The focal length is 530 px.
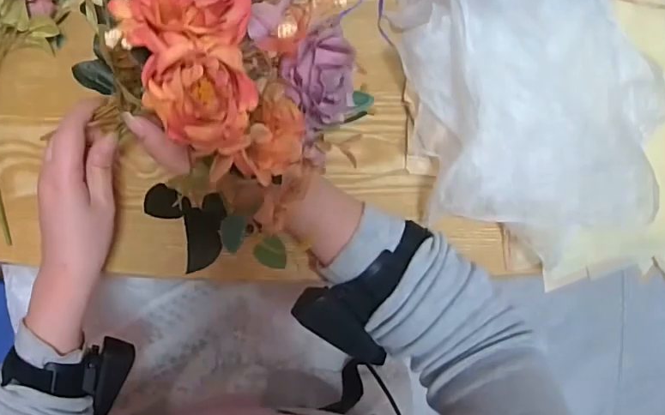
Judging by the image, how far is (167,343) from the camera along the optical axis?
55.6 centimetres

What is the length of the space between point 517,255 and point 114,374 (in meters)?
0.360

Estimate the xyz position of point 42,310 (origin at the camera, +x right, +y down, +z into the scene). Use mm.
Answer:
(-211, 84, 346)

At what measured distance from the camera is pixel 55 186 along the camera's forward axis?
338mm

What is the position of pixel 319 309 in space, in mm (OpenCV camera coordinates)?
(-8, 77, 393)

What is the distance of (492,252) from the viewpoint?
458 millimetres

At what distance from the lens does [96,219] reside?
0.357m

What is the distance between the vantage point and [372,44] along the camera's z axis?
0.486m

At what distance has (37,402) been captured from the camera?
33.7 centimetres

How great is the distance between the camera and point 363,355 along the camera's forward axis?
42.2cm

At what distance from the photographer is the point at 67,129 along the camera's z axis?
343mm

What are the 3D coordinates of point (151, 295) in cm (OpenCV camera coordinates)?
(-20.5, 10.6, 58.1)

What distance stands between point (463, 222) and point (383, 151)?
0.097 meters

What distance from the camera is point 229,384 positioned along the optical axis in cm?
49.3
